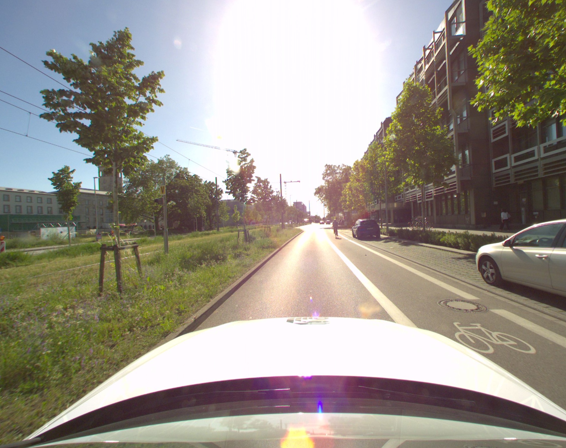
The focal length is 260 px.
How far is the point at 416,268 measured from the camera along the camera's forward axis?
7.86 m

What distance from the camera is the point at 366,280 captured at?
21.7ft

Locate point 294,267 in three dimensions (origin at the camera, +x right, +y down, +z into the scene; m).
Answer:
(0.45, 1.52, 9.11)

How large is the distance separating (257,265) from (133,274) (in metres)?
3.90

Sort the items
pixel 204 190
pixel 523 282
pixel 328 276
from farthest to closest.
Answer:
1. pixel 204 190
2. pixel 328 276
3. pixel 523 282

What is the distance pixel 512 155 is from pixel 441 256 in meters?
14.6

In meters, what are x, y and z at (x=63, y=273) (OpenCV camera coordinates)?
(-7.52, 1.67, 9.61)

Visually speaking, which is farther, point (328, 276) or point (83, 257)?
point (83, 257)

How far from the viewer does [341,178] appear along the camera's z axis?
6742 cm

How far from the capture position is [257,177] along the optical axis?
57.0ft

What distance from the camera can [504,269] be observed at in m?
4.99

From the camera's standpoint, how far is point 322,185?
73712 millimetres

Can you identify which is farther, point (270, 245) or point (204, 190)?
point (204, 190)

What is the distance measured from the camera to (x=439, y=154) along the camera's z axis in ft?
44.8

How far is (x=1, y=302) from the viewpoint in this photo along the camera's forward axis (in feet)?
15.7

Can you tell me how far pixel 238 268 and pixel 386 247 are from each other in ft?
30.0

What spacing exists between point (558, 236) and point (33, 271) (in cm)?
1529

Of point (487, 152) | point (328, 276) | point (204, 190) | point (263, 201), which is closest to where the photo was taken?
point (328, 276)

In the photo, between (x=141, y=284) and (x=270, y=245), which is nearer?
(x=141, y=284)

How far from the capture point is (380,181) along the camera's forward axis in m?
23.5

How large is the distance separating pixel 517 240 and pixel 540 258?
667mm

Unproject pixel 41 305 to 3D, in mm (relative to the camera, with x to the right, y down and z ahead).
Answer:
(-3826, 1285, 4473)

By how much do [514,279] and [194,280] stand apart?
7168 mm
